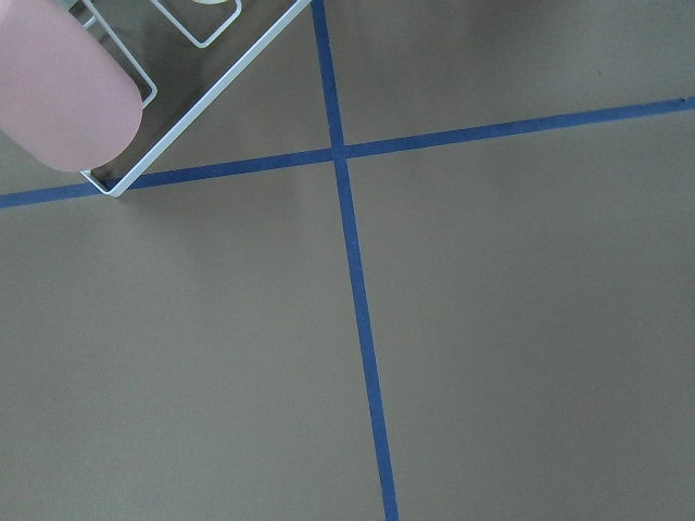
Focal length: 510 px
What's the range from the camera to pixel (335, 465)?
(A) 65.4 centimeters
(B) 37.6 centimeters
B
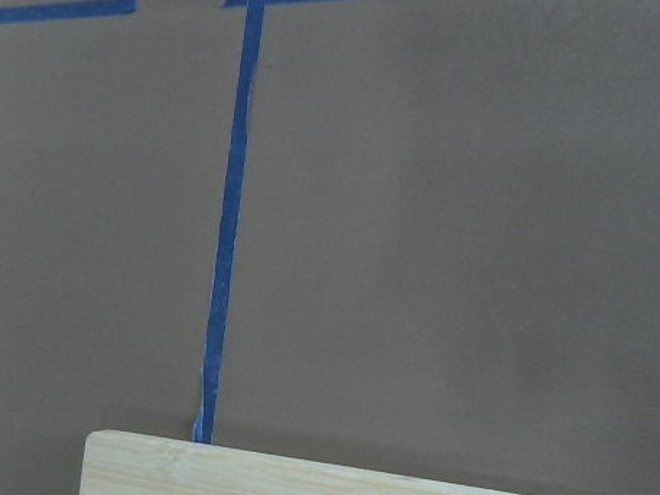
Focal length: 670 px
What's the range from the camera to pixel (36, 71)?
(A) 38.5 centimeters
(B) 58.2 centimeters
A
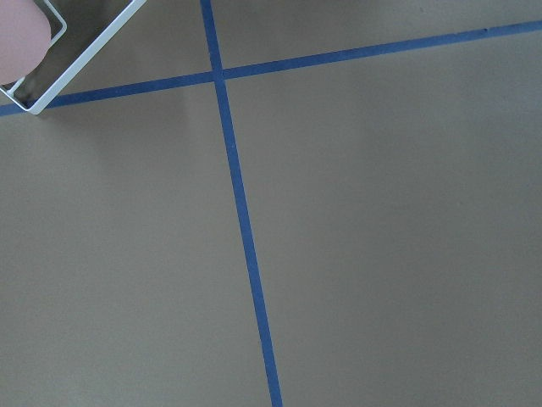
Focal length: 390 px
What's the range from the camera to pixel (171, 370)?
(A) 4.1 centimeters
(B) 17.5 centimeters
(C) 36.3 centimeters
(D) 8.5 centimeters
C
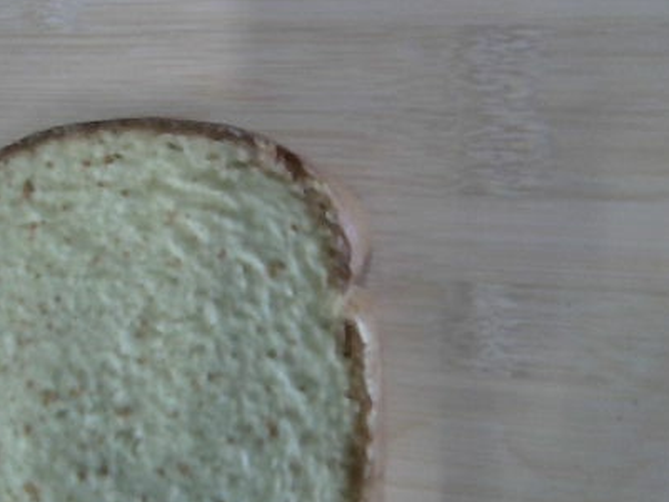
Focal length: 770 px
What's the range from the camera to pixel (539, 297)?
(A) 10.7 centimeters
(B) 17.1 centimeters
B
